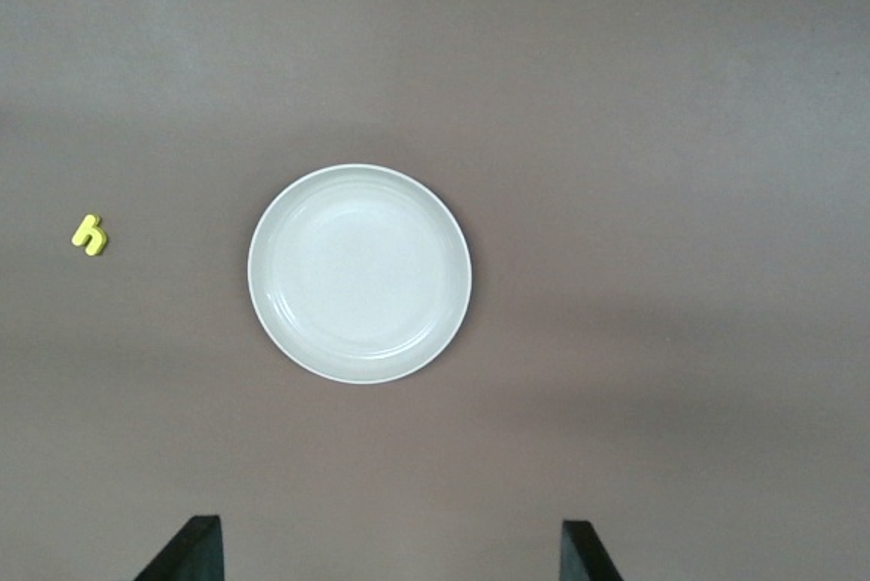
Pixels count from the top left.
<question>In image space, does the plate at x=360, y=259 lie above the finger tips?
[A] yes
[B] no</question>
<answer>[A] yes</answer>
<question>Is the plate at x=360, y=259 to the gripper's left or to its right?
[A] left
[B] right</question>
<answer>[A] left</answer>
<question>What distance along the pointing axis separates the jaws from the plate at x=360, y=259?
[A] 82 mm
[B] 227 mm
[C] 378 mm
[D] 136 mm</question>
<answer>[C] 378 mm</answer>
